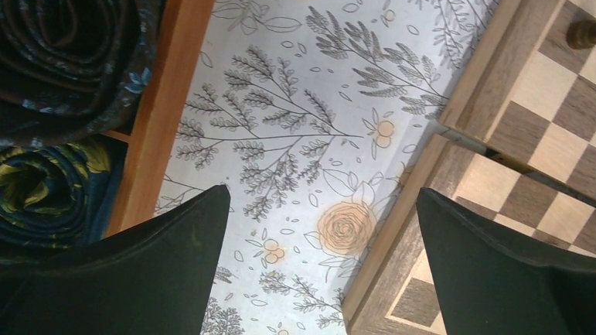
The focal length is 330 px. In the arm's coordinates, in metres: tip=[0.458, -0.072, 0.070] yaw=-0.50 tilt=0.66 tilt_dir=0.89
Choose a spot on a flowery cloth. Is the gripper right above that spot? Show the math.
Flowery cloth: at (342, 40)
Going straight down, the gripper lands at: (312, 160)
Gap right in the picture ≈ 0.018 m
Gap up in the picture ≈ 0.073 m
Picture right, in the arm's axes = (cos(yaw), sin(yaw)) = (cos(-0.50), sin(-0.50)) = (0.878, -0.479)
Picture up, in the arm's axes = (-sin(yaw), cos(yaw)) = (0.479, 0.878)
Move = gap right · picture right + gap up · picture up = 0.018 · (0.878, -0.479) + 0.073 · (0.479, 0.878) = (0.051, 0.055) m
New position = tip + move = (0.458, -0.072) + (0.051, 0.055) = (0.509, -0.017) m
Length of the move = √(0.051² + 0.055²) = 0.075 m
Lined up (within 0.02 m)? 0.075 ≥ 0.02, so no
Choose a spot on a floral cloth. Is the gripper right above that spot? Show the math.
Floral cloth: at (80, 9)
Going straight down, the gripper lands at: (312, 160)
Gap right in the picture ≈ -0.108 m
Gap up in the picture ≈ 0.082 m
Picture right, in the arm's axes = (cos(yaw), sin(yaw)) = (cos(-0.50), sin(-0.50)) = (0.878, -0.479)
Picture up, in the arm's axes = (-sin(yaw), cos(yaw)) = (0.479, 0.878)
Move = gap right · picture right + gap up · picture up = -0.108 · (0.878, -0.479) + 0.082 · (0.479, 0.878) = (-0.056, 0.124) m
New position = tip + move = (0.458, -0.072) + (-0.056, 0.124) = (0.402, 0.052) m
Length of the move = √((-0.056)² + 0.124²) = 0.136 m
Lined up (within 0.02 m)? 0.136 ≥ 0.02, so no
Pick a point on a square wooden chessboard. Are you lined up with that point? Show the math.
Square wooden chessboard: at (536, 103)
Going straight down, the gripper lands at: (312, 160)
Gap right in the picture ≈ 0.128 m
Gap up in the picture ≈ 0.038 m
Picture right, in the arm's axes = (cos(yaw), sin(yaw)) = (cos(-0.50), sin(-0.50)) = (0.878, -0.479)
Picture up, in the arm's axes = (-sin(yaw), cos(yaw)) = (0.479, 0.878)
Move = gap right · picture right + gap up · picture up = 0.128 · (0.878, -0.479) + 0.038 · (0.479, 0.878) = (0.131, -0.028) m
New position = tip + move = (0.458, -0.072) + (0.131, -0.028) = (0.589, -0.100) m
Length of the move = √(0.131² + (-0.028)²) = 0.134 m
Lined up (within 0.02 m)? 0.134 ≥ 0.02, so no
